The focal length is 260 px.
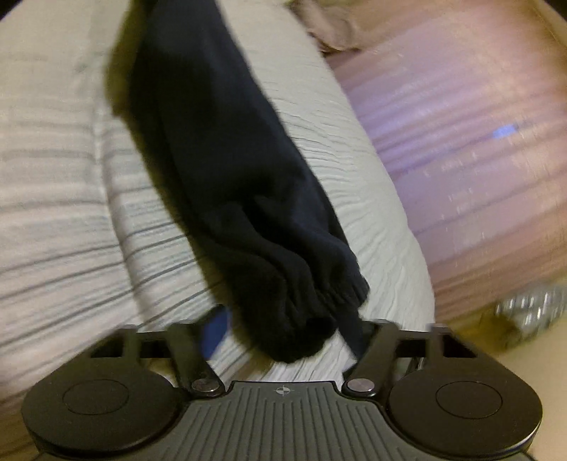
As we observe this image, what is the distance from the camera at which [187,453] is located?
0.118 ft

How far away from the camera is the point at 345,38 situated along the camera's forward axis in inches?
55.34

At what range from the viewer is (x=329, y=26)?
51.51 inches

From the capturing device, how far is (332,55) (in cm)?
158.0

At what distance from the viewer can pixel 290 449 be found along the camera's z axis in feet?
0.130

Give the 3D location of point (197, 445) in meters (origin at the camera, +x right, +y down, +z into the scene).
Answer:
(-0.017, 0.039, 0.038)

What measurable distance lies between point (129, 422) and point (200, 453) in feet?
0.058

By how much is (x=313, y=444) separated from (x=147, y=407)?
0.037 metres

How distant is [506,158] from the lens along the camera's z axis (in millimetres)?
1132

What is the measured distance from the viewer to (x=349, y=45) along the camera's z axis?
145.2 cm

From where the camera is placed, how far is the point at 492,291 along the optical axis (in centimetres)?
128.2

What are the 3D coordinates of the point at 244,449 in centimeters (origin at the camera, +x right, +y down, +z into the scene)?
(-0.8, 3.9, 3.9)

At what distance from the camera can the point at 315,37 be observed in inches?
52.96

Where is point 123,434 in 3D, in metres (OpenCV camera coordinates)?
(-0.034, 0.038, 0.036)
